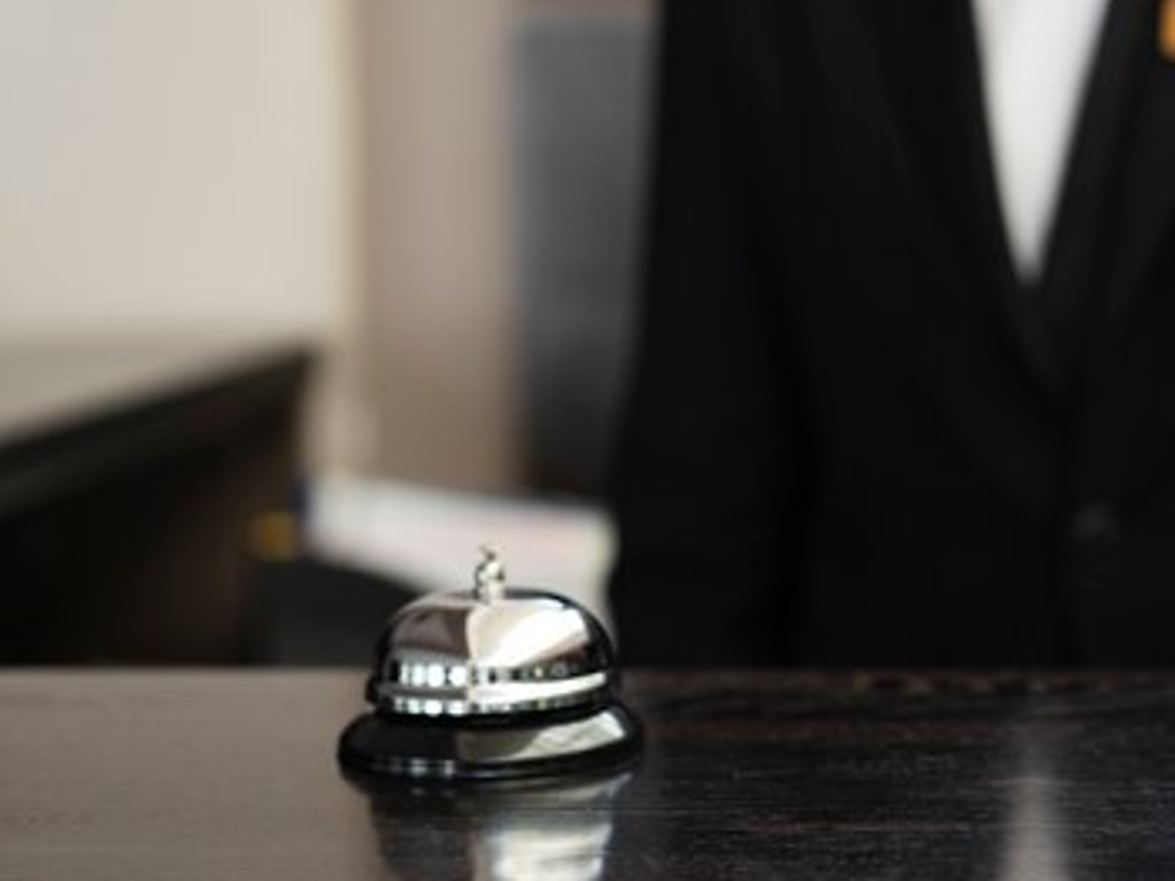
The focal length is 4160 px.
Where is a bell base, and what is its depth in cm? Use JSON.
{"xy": [490, 745], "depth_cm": 106.5}
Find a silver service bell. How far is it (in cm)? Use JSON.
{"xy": [490, 688], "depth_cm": 106.8}
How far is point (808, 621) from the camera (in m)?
1.987
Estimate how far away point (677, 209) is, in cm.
198.8
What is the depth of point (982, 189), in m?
1.827
